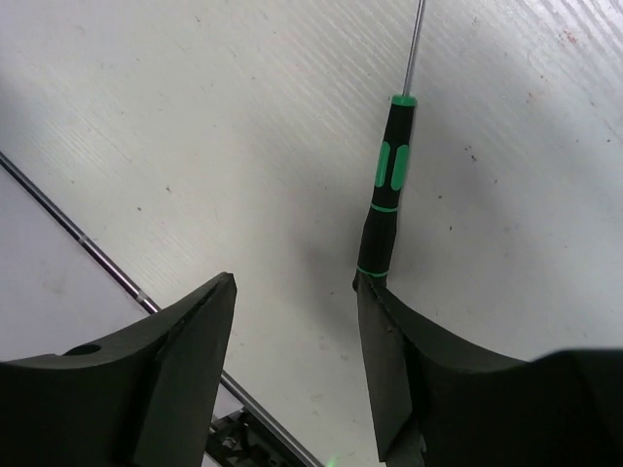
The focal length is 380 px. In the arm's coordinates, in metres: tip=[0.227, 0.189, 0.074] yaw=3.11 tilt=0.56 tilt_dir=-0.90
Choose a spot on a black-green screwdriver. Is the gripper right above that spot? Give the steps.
Black-green screwdriver: at (387, 185)
Going straight down, the gripper lands at: (345, 219)
Error right in the picture ~ 0.022 m
Error up in the picture ~ 0.026 m
Picture right, in the arm's axes = (cos(yaw), sin(yaw)) = (cos(3.11), sin(3.11)) = (-1.000, 0.032)
Picture up, in the arm's axes = (-sin(yaw), cos(yaw)) = (-0.032, -1.000)
Move = error right * picture right + error up * picture up = 0.022 * (-1.000, 0.032) + 0.026 * (-0.032, -1.000) = (-0.023, -0.025) m
New position = tip + move = (0.227, 0.189) + (-0.023, -0.025) = (0.204, 0.164) m
Length of the move = sqrt((-0.023)**2 + (-0.025)**2) = 0.034 m
Lined up (within 0.02 m)? 0.034 >= 0.02, so no
